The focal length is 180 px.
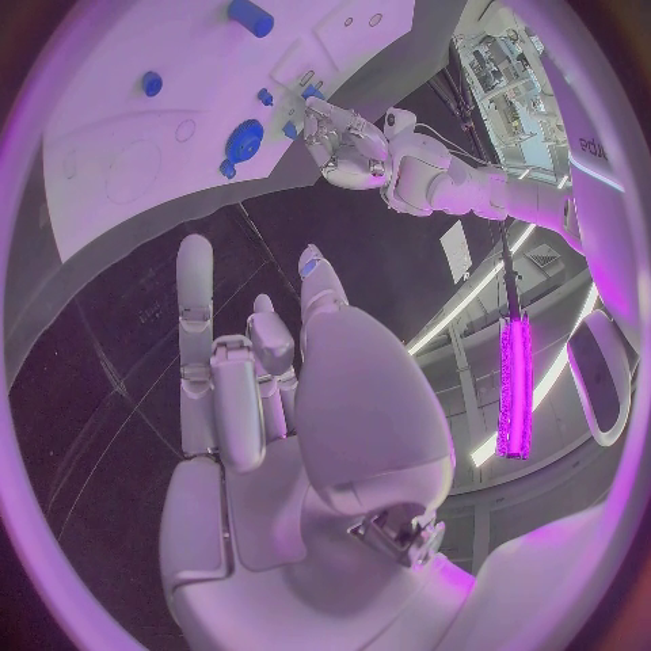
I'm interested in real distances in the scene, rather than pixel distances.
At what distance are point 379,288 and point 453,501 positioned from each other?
5.402ft

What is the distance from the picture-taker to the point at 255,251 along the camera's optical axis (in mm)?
964

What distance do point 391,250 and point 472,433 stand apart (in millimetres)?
1927

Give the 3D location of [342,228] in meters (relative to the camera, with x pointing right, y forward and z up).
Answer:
(0.132, 0.978, 0.434)

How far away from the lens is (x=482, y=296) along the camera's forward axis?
2302mm

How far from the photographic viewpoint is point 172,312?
0.605 meters

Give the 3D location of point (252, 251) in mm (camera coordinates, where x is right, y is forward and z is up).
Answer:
(-367, 950, 324)

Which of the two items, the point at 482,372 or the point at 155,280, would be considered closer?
the point at 155,280

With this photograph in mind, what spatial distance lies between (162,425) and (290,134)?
0.805 metres

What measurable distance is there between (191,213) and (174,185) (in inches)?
3.77

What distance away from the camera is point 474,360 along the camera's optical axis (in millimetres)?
2201

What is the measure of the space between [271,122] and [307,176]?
16.67 inches

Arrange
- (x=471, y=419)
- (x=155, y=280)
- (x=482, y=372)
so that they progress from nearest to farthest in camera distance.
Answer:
1. (x=155, y=280)
2. (x=471, y=419)
3. (x=482, y=372)

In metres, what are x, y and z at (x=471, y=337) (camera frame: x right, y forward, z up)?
(2.477, 2.377, -0.165)

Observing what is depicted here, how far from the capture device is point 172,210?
0.202m

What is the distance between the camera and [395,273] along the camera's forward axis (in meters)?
1.073

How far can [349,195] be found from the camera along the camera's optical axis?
0.900 m

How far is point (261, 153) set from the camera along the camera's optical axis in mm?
273

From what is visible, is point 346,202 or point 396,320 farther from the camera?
point 396,320

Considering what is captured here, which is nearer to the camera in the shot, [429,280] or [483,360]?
[429,280]

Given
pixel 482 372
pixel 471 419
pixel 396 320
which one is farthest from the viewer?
pixel 482 372

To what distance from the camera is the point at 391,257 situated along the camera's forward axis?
1.037m

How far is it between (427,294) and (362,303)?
0.474 metres
